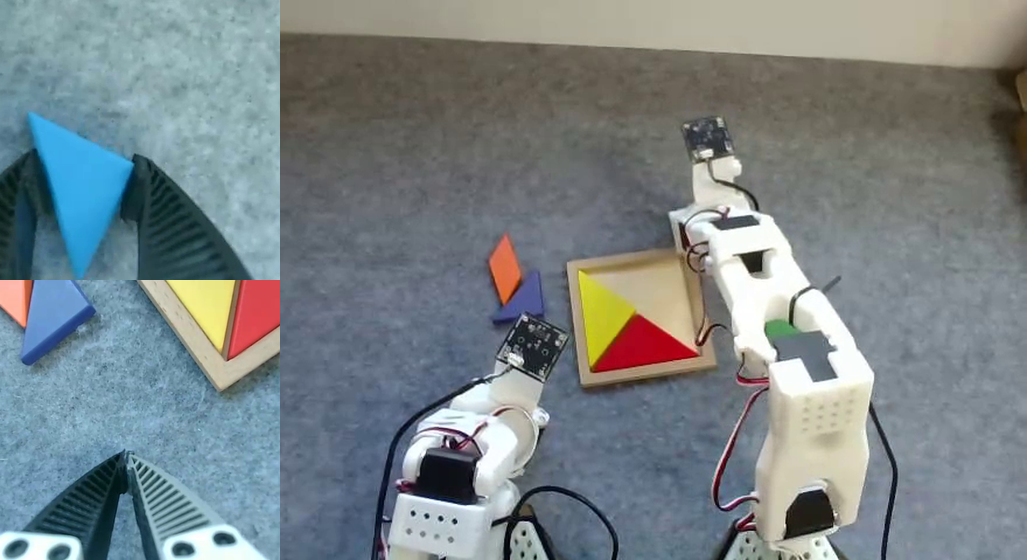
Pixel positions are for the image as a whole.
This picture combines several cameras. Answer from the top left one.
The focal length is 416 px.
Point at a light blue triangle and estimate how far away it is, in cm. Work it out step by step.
Pixel: (79, 188)
Edges: (52, 196), (132, 171)
Apparent size = sqrt((132 - 52)^2 + (196 - 171)^2) = 84 px
True size: about 2.2 cm
Depth = focal length * true size / apparent size = 416 * 2.2 / 84 = 10.9 cm
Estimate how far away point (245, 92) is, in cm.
12.8
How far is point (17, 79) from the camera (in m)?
0.126
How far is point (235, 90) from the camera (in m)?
0.128
